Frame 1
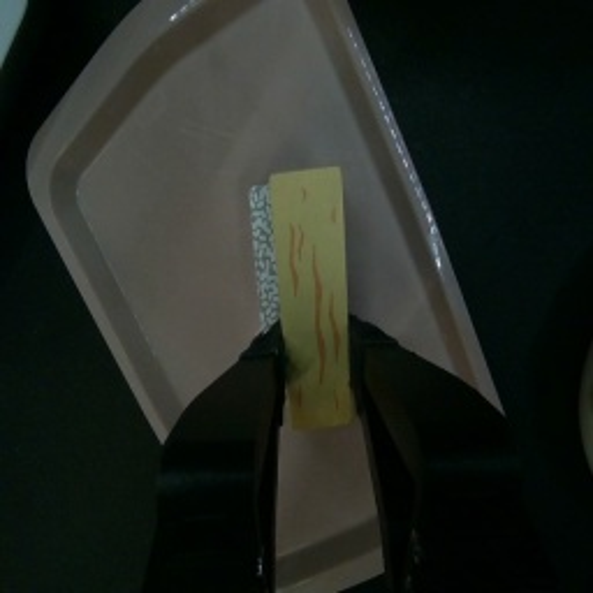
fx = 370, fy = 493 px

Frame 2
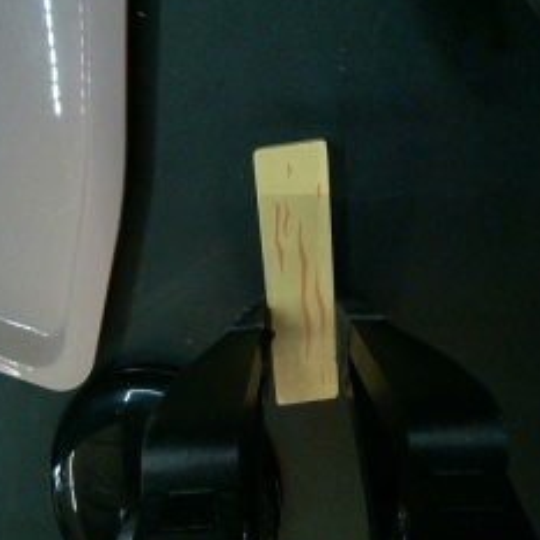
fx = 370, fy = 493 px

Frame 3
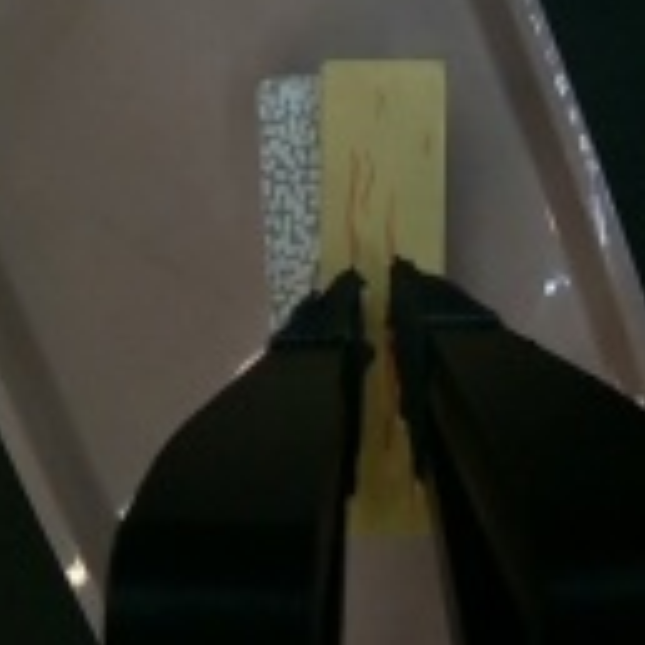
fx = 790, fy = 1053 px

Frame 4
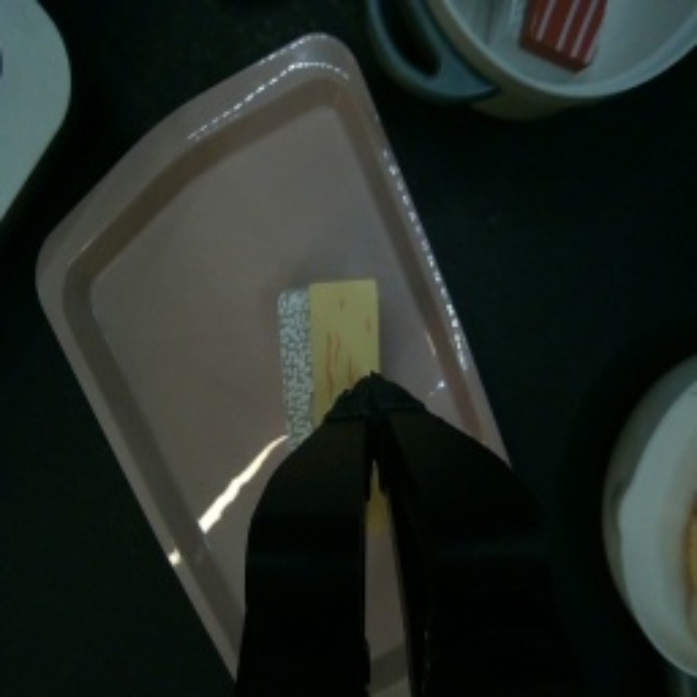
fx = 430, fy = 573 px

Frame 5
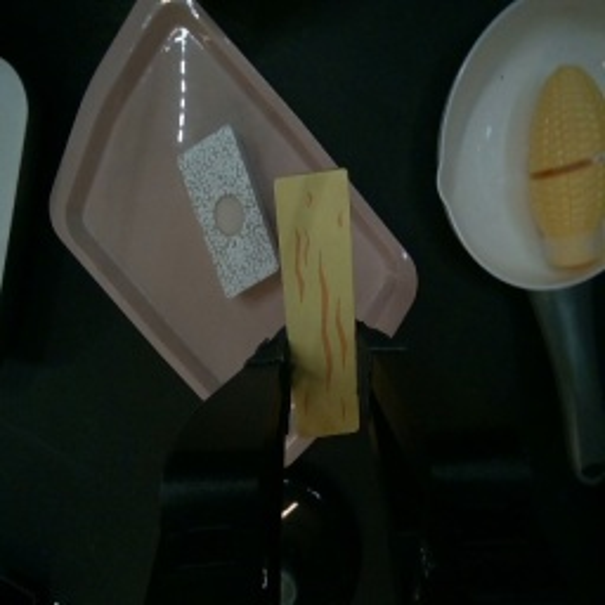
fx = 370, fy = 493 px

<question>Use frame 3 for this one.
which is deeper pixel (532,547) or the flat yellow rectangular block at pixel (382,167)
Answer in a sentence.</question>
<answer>The flat yellow rectangular block at pixel (382,167) is deeper.</answer>
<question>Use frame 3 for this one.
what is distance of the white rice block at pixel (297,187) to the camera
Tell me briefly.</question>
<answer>Maybe 6.5 in.</answer>
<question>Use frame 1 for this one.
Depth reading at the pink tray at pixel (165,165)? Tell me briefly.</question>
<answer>About 6.3 in.</answer>
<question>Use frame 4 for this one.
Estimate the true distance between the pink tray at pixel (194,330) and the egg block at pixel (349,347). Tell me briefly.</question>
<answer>About 2.9 in, straight-line.</answer>
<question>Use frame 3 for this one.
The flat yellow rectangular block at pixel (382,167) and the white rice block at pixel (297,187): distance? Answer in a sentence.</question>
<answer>It comes to 1.0 in.</answer>
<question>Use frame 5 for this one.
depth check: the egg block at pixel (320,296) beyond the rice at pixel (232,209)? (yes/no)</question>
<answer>no</answer>
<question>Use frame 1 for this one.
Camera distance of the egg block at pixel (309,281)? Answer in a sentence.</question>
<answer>I'd say 4.9 in.</answer>
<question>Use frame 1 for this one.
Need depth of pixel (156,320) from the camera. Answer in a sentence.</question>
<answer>I'd estimate 6.8 in.</answer>
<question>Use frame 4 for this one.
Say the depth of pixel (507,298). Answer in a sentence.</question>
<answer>I'd estimate 7.4 in.</answer>
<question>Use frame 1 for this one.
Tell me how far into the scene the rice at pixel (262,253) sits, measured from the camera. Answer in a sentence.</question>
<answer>It's 5.6 in away.</answer>
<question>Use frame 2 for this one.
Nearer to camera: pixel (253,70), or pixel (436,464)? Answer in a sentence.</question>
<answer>Pixel (436,464) is closest.</answer>
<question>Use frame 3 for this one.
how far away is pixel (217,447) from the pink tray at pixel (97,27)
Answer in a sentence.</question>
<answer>That's roughly 4.6 in.</answer>
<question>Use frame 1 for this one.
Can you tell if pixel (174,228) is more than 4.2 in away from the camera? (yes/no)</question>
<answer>yes</answer>
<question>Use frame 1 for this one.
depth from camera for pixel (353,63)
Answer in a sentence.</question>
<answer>It's about 5.6 in away.</answer>
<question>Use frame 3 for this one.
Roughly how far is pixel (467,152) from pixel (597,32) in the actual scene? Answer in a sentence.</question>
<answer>They're about 1.4 in apart.</answer>
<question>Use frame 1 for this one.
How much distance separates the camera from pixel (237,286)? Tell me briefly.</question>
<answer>Approximately 6.5 in.</answer>
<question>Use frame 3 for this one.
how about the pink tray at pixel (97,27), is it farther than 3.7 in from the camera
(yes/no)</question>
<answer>yes</answer>
